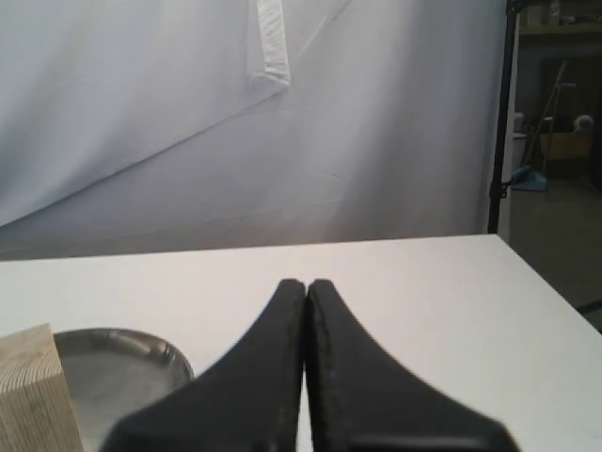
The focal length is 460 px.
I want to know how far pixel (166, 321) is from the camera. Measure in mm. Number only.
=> 538
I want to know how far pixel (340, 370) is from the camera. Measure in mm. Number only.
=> 73
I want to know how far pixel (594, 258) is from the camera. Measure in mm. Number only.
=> 1994
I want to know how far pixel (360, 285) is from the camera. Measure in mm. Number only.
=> 593
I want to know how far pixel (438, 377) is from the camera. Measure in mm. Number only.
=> 428
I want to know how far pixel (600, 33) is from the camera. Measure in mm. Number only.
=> 2637
